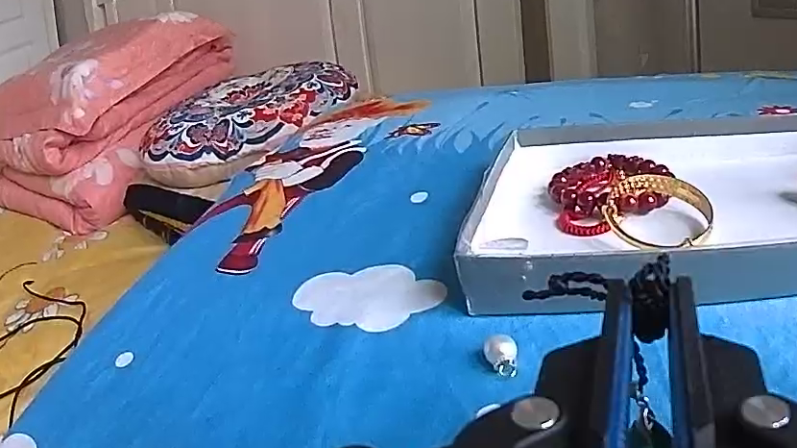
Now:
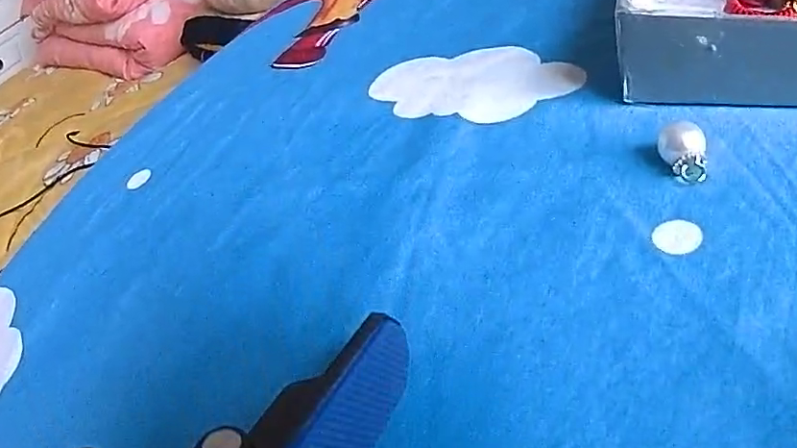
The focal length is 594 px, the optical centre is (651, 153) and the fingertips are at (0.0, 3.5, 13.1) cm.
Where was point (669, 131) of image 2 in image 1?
[491, 342]
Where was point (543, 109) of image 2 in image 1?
[415, 320]
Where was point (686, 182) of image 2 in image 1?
[502, 377]
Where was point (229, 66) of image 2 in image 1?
[185, 264]
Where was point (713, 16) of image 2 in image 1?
[523, 254]
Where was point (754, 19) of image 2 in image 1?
[564, 246]
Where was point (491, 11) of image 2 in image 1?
[383, 227]
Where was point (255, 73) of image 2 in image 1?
[206, 274]
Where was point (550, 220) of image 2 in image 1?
[413, 407]
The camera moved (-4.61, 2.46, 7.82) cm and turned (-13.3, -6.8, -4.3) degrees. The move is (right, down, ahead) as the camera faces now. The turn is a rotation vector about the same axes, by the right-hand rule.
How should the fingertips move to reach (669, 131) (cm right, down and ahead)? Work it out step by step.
Same point in image 1: (491, 342)
Lens distortion: too large to triangulate
Depth ≈ 17.0 cm
Right of the camera = (x - centre x) × depth / focal length = (669 - 651) × 17.0 / 594 = 0.5 cm
Down from the camera = (y - centre y) × depth / focal length = (131 - 153) × 17.0 / 594 = -0.6 cm
From the fingertips = (right, down, depth) - fingertips = (0.5, -0.6, 17.0) - (0.0, 3.5, 13.1) = (0.5, -4.1, 3.9) cm
Would closing now pinch that exact spot? no
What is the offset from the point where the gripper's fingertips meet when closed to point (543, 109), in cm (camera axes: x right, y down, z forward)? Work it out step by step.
Same point in image 1: (415, 320)
Lens distortion: too large to triangulate
Depth ≈ 20.3 cm
Right of the camera = (x - centre x) × depth / focal length = (543 - 651) × 20.3 / 594 = -3.7 cm
Down from the camera = (y - centre y) × depth / focal length = (109 - 153) × 20.3 / 594 = -1.5 cm
From the fingertips = (right, down, depth) - fingertips = (-3.7, -1.5, 20.3) - (0.0, 3.5, 13.1) = (-3.7, -5.0, 7.2) cm
Would closing now pinch that exact spot? no
